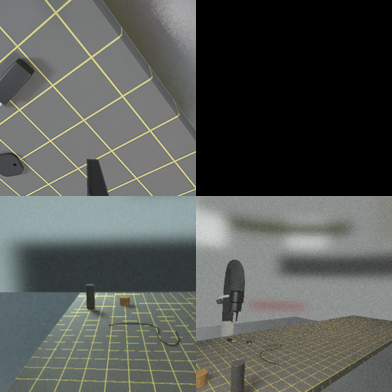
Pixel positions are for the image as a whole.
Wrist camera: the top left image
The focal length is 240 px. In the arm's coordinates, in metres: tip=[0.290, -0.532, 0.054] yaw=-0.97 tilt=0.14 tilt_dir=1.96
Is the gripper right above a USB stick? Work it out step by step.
USB stick: pixel (9, 84)
Spot straight below the gripper: (54, 87)
Error right in the picture: about -0.033 m
Error up in the picture: about 0.006 m
Picture right, in the arm's axes = (cos(yaw), sin(yaw)) = (cos(-0.97), sin(-0.97)) = (0.565, -0.825)
Picture up, in the arm's axes = (-sin(yaw), cos(yaw)) = (0.825, 0.565)
Move = error right * picture right + error up * picture up = -0.033 * (0.565, -0.825) + 0.006 * (0.825, 0.565) = (-0.014, 0.031) m
Target = tip + move = (0.290, -0.532) + (-0.014, 0.031) = (0.276, -0.501) m
Distance to move = sqrt((-0.014)^2 + 0.031^2) = 0.034 m
Lined up (within 0.02 m)? 0.034 >= 0.02, so no
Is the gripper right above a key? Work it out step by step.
Key: pixel (4, 165)
Spot straight below the gripper: (54, 87)
Error right in the picture: about -0.057 m
Error up in the picture: about -0.088 m
Picture right, in the arm's axes = (cos(yaw), sin(yaw)) = (cos(-0.97), sin(-0.97)) = (0.565, -0.825)
Picture up, in the arm's axes = (-sin(yaw), cos(yaw)) = (0.825, 0.565)
Move = error right * picture right + error up * picture up = -0.057 * (0.565, -0.825) + (-0.088) * (0.825, 0.565) = (-0.105, -0.003) m
Target = tip + move = (0.290, -0.532) + (-0.105, -0.003) = (0.185, -0.535) m
Distance to move = sqrt((-0.105)^2 + (-0.003)^2) = 0.105 m
Lined up (within 0.02 m)? 0.105 >= 0.02, so no
